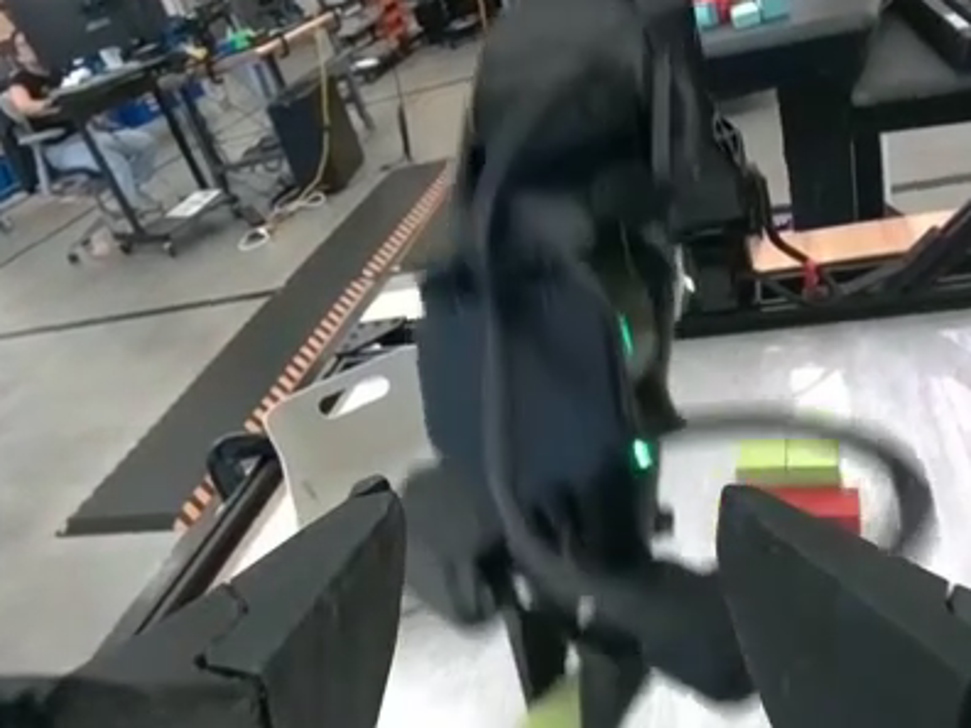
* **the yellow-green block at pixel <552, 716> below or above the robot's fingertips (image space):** below
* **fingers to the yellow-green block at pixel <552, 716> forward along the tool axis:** 17.2 centimeters
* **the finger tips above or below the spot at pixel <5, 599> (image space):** above
